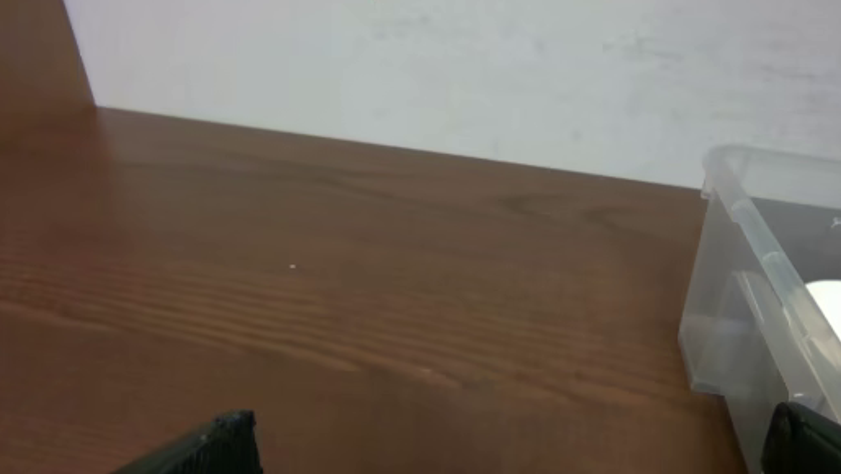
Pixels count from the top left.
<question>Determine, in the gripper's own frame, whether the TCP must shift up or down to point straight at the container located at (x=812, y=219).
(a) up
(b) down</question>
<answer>b</answer>
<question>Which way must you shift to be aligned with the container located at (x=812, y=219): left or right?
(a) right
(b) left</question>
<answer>a</answer>
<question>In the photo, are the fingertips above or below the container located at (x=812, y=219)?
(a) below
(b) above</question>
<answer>a</answer>
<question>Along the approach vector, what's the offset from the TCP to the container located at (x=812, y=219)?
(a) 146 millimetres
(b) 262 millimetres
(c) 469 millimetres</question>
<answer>b</answer>
